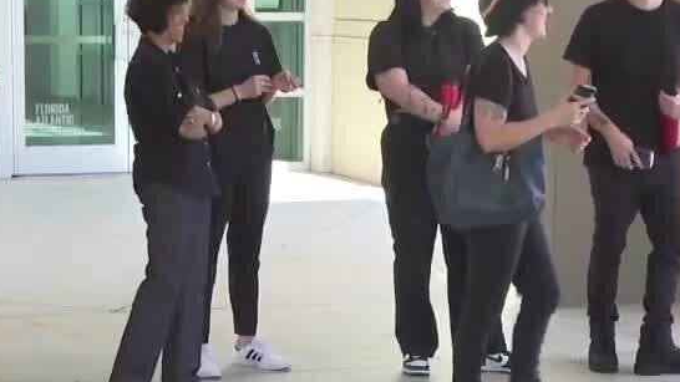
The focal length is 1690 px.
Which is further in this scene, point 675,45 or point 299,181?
point 299,181

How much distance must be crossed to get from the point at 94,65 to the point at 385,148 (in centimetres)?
824

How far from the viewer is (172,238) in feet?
18.9

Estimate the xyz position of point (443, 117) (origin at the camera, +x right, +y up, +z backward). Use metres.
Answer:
(0.38, 0.27, -6.20)

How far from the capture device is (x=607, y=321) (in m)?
6.83

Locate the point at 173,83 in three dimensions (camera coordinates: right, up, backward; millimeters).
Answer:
(-560, 360, -5683)

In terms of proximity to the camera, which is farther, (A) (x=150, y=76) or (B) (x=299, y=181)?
(B) (x=299, y=181)

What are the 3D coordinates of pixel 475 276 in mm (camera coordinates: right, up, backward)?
(426, -271, -5324)

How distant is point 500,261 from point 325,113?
9.59 meters

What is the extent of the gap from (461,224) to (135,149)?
1.23 metres

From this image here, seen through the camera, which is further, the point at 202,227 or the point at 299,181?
the point at 299,181

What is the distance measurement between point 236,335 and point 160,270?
43.7 inches

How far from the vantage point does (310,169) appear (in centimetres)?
1492

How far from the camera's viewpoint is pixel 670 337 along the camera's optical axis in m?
6.79

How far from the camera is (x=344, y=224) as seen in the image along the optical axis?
11.3m

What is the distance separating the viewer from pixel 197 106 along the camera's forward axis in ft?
18.7

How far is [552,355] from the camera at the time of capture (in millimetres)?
7082

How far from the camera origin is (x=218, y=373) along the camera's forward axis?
639 centimetres

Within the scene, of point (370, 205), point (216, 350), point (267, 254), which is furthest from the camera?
point (370, 205)

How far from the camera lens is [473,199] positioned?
5208 millimetres

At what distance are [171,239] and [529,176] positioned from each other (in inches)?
50.9

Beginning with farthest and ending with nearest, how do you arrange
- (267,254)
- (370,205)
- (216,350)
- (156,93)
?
(370,205)
(267,254)
(216,350)
(156,93)

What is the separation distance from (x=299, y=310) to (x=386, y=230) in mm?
2887
